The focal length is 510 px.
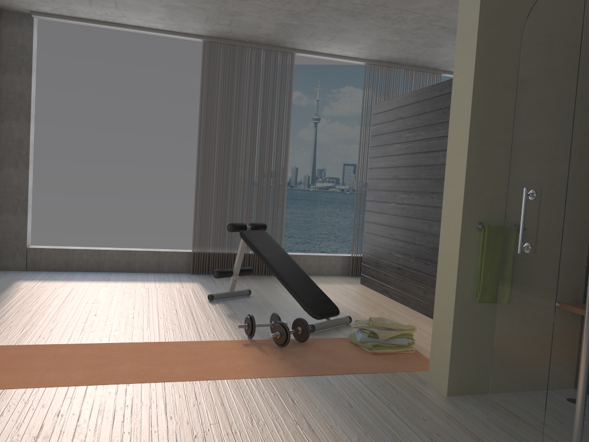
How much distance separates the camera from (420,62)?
20.9 feet

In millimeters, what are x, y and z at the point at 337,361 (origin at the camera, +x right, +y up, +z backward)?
(280, -905, -3284)

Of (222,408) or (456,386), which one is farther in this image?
(456,386)

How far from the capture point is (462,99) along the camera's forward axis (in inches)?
110

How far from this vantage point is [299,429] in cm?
233

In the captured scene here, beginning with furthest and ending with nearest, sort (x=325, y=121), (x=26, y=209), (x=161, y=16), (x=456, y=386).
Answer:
(x=325, y=121) > (x=26, y=209) > (x=161, y=16) > (x=456, y=386)

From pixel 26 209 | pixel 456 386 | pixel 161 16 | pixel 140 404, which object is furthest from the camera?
pixel 26 209

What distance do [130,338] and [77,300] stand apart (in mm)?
1238

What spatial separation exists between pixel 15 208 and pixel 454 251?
478 cm

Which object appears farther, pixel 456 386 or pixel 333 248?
pixel 333 248

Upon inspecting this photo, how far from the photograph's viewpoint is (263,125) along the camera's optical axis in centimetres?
614

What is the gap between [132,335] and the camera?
3.56 meters

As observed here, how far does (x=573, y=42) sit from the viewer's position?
6.95 feet

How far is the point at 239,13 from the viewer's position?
4.99 meters

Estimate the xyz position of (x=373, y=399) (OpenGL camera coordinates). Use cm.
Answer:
(42, -95, -272)

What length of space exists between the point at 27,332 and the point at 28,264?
2.44 meters

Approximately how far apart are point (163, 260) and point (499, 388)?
4383 millimetres

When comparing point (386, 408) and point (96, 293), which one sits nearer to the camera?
point (386, 408)

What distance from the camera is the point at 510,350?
7.87ft

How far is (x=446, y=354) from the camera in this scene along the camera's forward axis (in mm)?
2853

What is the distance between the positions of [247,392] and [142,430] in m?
0.63

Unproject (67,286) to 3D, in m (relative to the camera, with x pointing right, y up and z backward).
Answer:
(-2.21, -0.64, -4.97)

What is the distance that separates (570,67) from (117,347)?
2.95 metres
